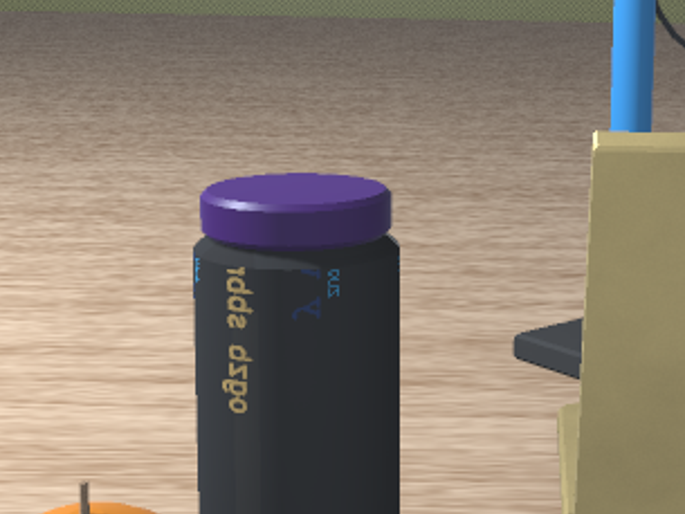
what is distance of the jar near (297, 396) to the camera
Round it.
About 46 centimetres.
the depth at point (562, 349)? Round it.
I'd say 74 centimetres.
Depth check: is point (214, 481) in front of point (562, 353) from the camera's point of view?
Yes
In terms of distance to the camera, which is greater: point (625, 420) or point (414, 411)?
Point (414, 411) is more distant.
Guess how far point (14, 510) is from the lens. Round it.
59 centimetres, roughly.
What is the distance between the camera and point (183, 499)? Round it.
Somewhere near 60 centimetres.
